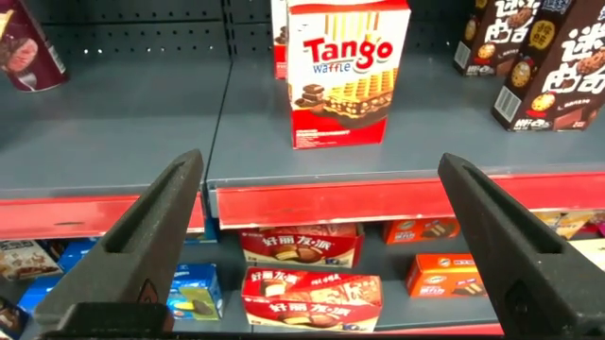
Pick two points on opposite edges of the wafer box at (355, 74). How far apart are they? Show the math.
True span ≈ 10.0 cm
Edges: (286, 74), (397, 74)
Span in pixels = 397 − 286 = 111 px
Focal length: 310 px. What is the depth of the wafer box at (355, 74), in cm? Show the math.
Depth = focal length × true span / span in pixels = 310 × 10.0 / 111 = 27.9 cm
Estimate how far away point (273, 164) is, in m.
0.306
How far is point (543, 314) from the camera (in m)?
0.069
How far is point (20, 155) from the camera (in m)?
0.320
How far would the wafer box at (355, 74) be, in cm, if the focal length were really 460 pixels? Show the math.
Depth = focal length × true span / span in pixels = 460 × 10.0 / 111 = 41.4 cm
